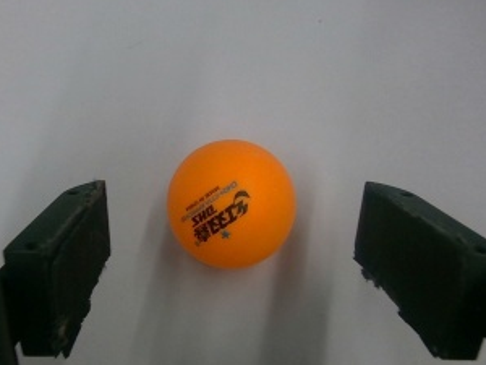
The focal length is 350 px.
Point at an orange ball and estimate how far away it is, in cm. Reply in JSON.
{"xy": [232, 193], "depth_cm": 9.7}
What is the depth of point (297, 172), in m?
0.140
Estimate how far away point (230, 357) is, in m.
0.118
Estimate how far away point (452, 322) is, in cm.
6.6
